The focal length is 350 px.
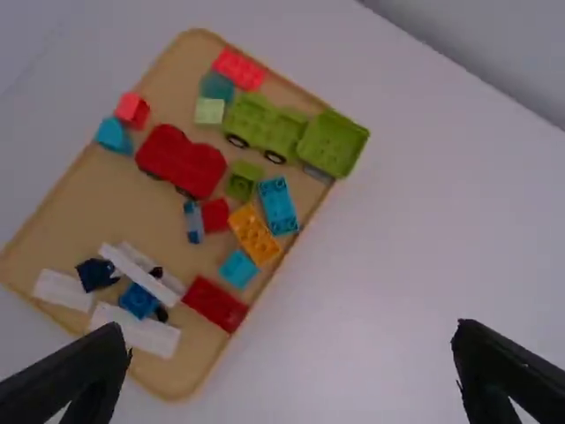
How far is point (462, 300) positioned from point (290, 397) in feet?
0.737

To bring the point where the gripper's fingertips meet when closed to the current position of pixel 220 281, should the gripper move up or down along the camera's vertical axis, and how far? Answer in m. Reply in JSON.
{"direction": "down", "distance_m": 0.040}

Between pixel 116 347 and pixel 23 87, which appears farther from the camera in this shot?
pixel 23 87

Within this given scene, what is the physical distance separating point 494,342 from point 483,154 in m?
0.416

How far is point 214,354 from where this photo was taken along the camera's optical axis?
37.5 cm

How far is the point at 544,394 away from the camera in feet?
0.205

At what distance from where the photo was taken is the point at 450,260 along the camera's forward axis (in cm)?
40.6

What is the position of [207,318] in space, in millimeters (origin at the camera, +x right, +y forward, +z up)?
(-87, 362, -108)

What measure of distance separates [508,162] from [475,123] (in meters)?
0.065

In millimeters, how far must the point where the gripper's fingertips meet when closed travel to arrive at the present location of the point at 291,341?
308

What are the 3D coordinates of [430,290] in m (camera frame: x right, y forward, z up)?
(0.163, 0.399, -0.087)

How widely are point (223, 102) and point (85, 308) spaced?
10.91 inches

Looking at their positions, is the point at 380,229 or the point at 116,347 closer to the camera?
the point at 116,347

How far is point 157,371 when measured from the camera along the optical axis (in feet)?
1.214

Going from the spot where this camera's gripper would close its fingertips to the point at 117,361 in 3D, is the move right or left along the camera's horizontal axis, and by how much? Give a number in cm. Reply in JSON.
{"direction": "left", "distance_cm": 4.6}

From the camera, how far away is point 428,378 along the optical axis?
0.383 m

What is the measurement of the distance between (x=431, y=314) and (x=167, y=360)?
0.984 ft

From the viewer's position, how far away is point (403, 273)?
40.1 centimetres

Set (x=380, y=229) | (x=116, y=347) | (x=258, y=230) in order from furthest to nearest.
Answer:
(x=380, y=229) > (x=258, y=230) > (x=116, y=347)

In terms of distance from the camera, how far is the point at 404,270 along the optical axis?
401mm

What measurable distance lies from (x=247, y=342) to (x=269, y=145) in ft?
0.726

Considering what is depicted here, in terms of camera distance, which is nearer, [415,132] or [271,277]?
[271,277]

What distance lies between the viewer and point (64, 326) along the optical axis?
37.2cm

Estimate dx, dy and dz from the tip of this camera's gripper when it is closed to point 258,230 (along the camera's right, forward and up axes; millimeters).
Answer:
(-35, 280, 18)

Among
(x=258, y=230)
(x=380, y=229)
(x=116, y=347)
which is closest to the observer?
(x=116, y=347)

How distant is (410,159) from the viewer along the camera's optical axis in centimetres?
42.4

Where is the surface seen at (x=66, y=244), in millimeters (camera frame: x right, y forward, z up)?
(-254, 389, -33)
